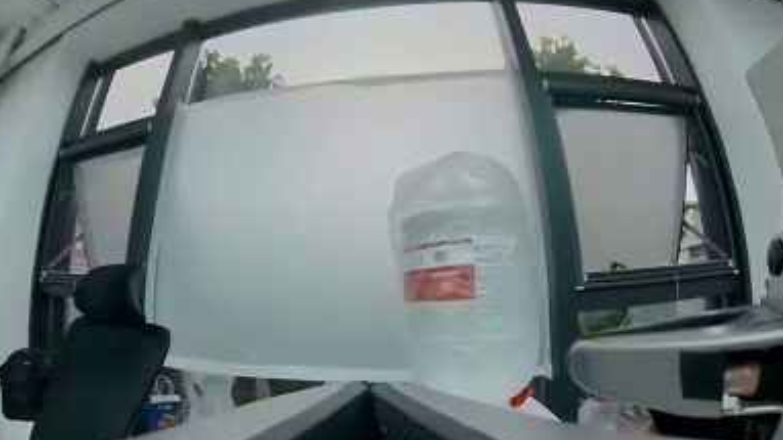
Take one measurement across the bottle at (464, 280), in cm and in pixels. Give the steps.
Real size ≈ 23.2 cm
Edges: (403, 289), (533, 271)
Apparent size = √((533 − 403)² + (289 − 271)²) = 131 px
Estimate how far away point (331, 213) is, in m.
1.182
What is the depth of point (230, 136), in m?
1.328
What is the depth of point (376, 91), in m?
1.258
